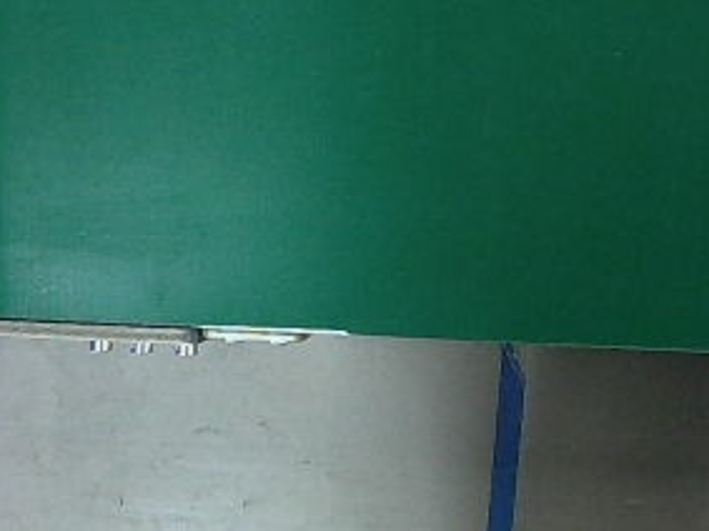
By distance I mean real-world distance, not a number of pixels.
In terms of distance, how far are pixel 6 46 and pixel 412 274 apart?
147 mm

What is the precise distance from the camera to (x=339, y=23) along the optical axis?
1.244 ft

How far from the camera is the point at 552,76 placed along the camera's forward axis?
0.375 metres

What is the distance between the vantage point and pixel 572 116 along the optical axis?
1.231ft

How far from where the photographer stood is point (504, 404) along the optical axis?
44.9cm

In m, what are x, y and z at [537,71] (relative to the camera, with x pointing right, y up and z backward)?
(0.058, 0.061, -0.376)

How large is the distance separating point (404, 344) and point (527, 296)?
8.5cm

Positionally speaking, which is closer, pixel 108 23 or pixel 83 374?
pixel 108 23

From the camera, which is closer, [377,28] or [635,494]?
[377,28]

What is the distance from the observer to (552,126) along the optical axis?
1.233ft

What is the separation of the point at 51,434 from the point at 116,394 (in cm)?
3.1

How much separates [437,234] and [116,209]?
104 millimetres

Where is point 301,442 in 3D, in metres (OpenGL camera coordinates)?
(-0.021, -0.070, -0.455)

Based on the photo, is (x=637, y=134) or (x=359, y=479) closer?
(x=637, y=134)

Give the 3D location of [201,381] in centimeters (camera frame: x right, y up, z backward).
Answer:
(-6.0, -4.6, -45.7)

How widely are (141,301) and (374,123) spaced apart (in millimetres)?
95

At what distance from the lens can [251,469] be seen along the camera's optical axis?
457 mm

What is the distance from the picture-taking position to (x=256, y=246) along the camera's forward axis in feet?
1.254

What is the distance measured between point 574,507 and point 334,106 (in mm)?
186

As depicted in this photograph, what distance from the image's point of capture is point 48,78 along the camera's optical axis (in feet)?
1.263

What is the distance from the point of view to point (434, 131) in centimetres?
37.8
